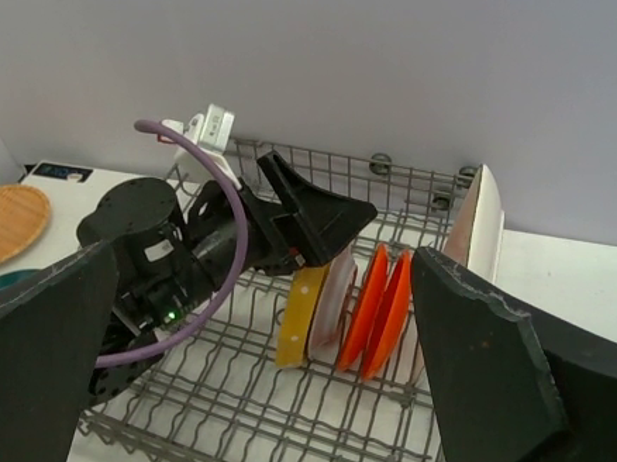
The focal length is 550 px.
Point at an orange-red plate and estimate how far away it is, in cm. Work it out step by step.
Location: (374, 285)
Edge pixels: (347, 367), (385, 249)
Size in the image = √((385 − 347)² + (367 − 249)²) = 124 px
True size ≈ 12.8 cm
Distance = focal length × true size ÷ size in the image = 550 × 12.8 ÷ 124 = 56.8 cm
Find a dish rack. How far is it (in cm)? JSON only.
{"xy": [327, 444], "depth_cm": 58.0}
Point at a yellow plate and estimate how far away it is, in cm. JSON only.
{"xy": [307, 282], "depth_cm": 54.4}
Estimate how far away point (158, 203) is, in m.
0.38
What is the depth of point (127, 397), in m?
0.64
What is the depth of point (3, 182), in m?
0.98
